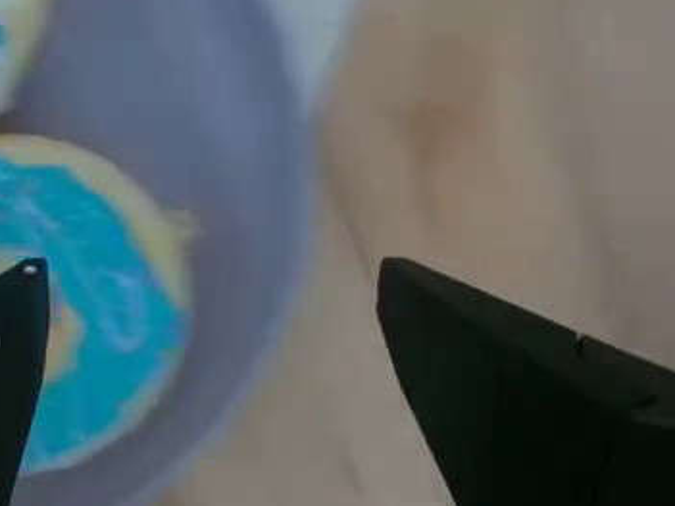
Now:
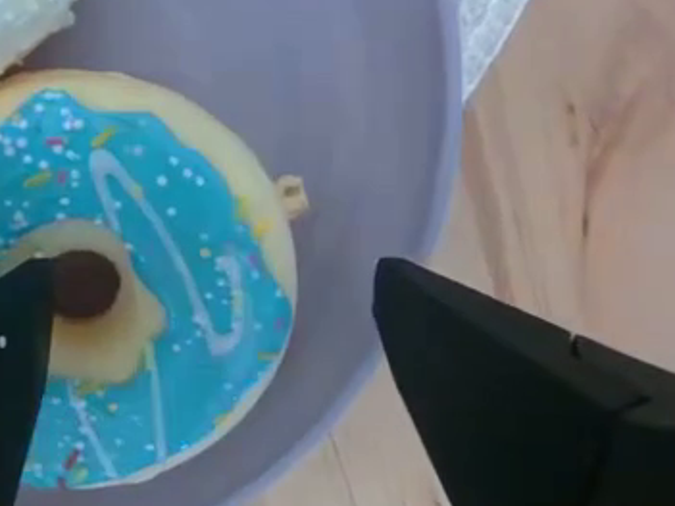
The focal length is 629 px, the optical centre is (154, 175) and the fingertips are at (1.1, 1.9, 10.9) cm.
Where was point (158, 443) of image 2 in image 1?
[78, 429]
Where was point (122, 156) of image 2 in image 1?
[42, 201]
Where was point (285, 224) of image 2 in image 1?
[176, 249]
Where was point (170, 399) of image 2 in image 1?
[85, 389]
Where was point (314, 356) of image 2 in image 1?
[212, 353]
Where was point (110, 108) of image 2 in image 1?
[32, 164]
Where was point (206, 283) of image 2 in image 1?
[110, 297]
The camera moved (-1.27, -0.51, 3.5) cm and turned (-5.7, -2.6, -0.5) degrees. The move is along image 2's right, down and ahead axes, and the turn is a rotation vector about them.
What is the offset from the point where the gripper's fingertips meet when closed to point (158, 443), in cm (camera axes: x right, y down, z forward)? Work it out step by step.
Same point in image 1: (78, 429)
Lens distortion: small
Without the rotation = (78, 429) rotated by (5.7, 2.6, 0.5) degrees = (107, 357)
Disparity in y = 357 - 443 = -86 px
Pixels from centre = 357 - 175 = 182 px
Depth = (focal length × move down - pixels from centre × move ahead) / disparity = (629 × (-0.51) - 182 × 3.5) / (-86) = (-320.79 - 637) / (-86) = -957.79 / (-86) = 11.1 cm
Right of the camera = (x - centre x) × depth / focal length = (158 - 154) × 11.1 / 629 = 0.1 cm
Down from the camera = (y - centre y) × depth / focal length = (443 - 175) × 11.1 / 629 = 4.7 cm
Offset = (right, down, depth) - fingertips = (0.1, 4.7, 11.1) - (1.1, 1.9, 10.9) = (-1.0, 2.8, 0.2) cm
Would closing now pinch that exact spot? no
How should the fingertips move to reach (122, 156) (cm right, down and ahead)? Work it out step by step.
Same point in image 1: (42, 201)
Lens distortion: small
Without the rotation = (42, 201) rotated by (5.7, 2.6, 0.5) degrees = (71, 138)
Disparity in x = 71 - 122 = -51 px
Pixels from centre = 71 - 154 = -83 px
Depth = (focal length × move right - pixels from centre × move ahead) / disparity = (629 × (-1.27) - (-83) × 3.5) / (-51) = (-798.83 - (-290.5)) / (-51) = -508.33 / (-51) = 10.0 cm
Right of the camera = (x - centre x) × depth / focal length = (122 - 154) × 10.0 / 629 = -0.5 cm
Down from the camera = (y - centre y) × depth / focal length = (156 - 175) × 10.0 / 629 = -0.3 cm
Offset = (right, down, depth) - fingertips = (-0.5, -0.3, 10.0) - (1.1, 1.9, 10.9) = (-1.6, -2.2, -0.9) cm
Would closing now pinch that exact spot? no
